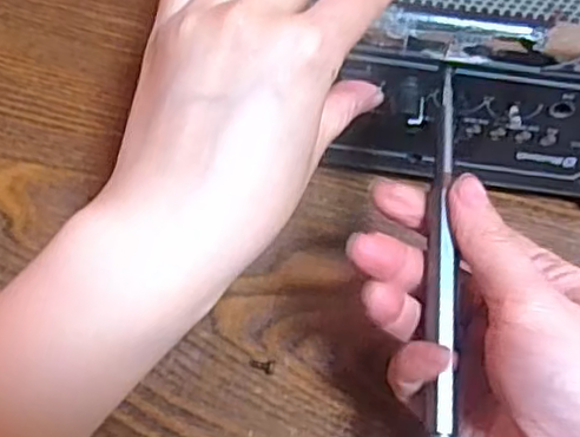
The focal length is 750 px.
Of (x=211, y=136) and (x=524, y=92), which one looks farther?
(x=524, y=92)

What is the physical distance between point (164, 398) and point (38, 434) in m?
0.082

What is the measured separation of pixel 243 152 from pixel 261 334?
10.3 cm

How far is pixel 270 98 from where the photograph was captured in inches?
8.71

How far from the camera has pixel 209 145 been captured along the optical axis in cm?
22.1

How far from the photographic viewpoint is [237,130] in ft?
0.725

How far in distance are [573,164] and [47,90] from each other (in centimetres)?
23.9

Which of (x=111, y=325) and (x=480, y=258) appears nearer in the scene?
(x=111, y=325)

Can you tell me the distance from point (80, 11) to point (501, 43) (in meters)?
0.218

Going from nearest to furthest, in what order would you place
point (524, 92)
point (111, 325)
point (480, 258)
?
point (111, 325)
point (480, 258)
point (524, 92)

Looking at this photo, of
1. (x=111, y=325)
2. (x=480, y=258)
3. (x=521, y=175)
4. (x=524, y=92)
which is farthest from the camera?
(x=521, y=175)

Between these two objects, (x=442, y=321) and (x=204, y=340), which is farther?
(x=204, y=340)

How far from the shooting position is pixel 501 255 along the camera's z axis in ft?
0.762

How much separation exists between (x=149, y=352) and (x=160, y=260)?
0.027m

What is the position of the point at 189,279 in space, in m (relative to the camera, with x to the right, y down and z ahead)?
(-0.030, 0.018, 0.221)

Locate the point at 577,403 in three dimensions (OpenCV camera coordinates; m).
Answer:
(0.075, 0.048, 0.201)

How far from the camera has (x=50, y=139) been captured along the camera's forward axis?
1.113 ft

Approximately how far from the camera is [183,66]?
8.84 inches

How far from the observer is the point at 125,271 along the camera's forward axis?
214mm

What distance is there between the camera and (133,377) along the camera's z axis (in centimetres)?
22.0

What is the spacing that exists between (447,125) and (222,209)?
9.2 centimetres

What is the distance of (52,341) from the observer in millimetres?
206

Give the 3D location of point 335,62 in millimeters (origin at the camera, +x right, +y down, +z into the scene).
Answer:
(14, -48, 229)
